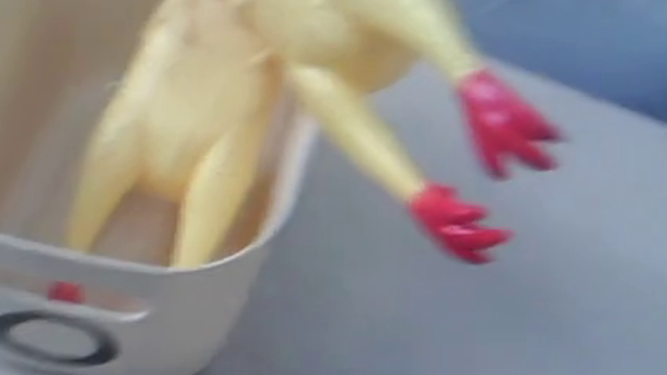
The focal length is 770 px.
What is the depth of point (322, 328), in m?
0.501
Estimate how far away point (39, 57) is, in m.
0.498
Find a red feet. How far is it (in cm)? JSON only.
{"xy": [449, 219], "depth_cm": 30.8}
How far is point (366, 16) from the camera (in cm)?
34.1
